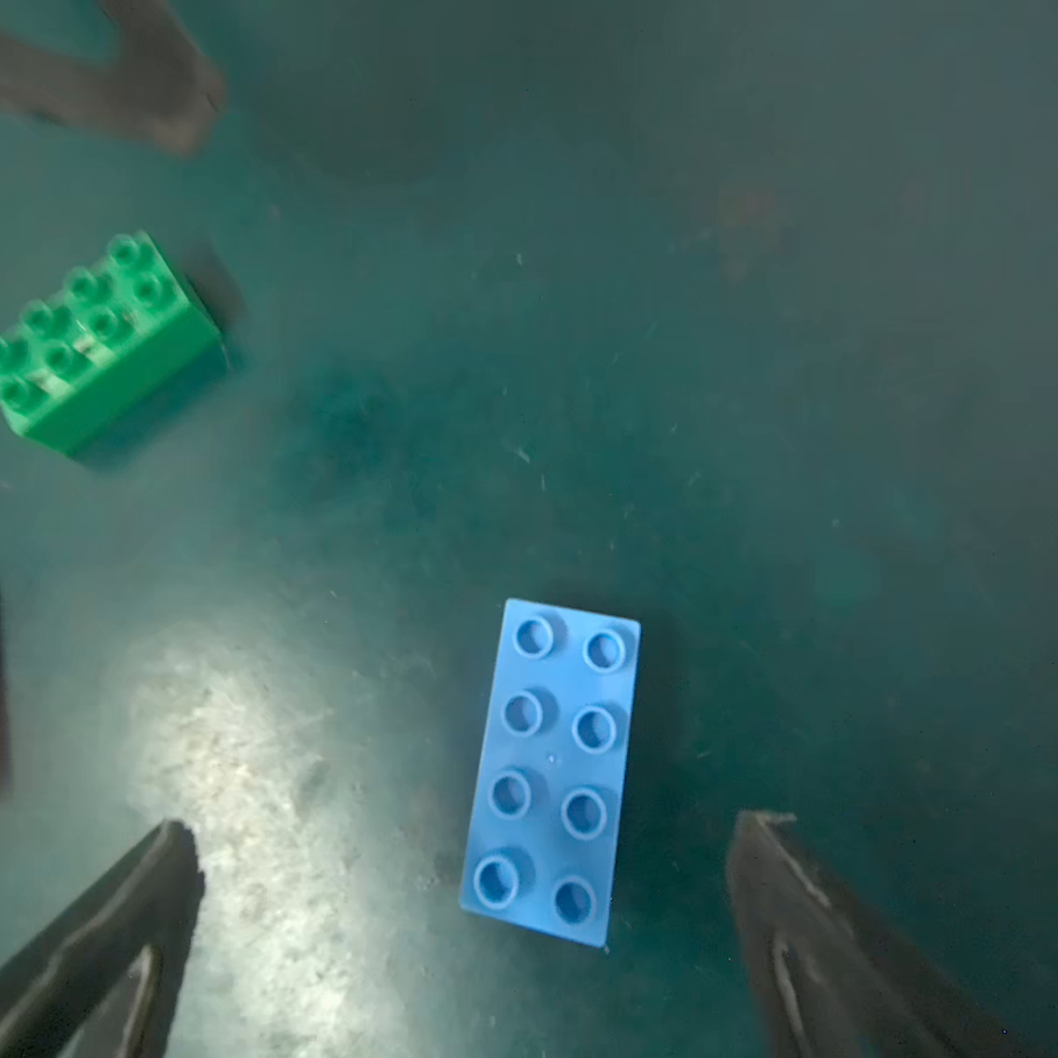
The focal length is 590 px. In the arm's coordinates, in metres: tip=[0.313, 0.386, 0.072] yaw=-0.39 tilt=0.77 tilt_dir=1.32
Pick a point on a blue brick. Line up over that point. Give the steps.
Blue brick: at (553, 770)
Spot straight below the gripper: (467, 821)
Error right in the picture ≈ 0.020 m
Error up in the picture ≈ 0.010 m
Picture right, in the arm's axes = (cos(yaw), sin(yaw)) = (cos(-0.39), sin(-0.39)) = (0.925, -0.380)
Picture up, in the arm's axes = (-sin(yaw), cos(yaw)) = (0.380, 0.925)
Move = error right × picture right + error up × picture up = 0.020 × (0.925, -0.380) + 0.010 × (0.380, 0.925) = (0.022, 0.002) m
Goal = tip + move = (0.313, 0.386) + (0.022, 0.002) = (0.335, 0.388) m
Distance to move = √(0.022² + 0.002²) = 0.022 m
Lined up before moving (within 0.02 m)? 0.022 ≥ 0.02, so no
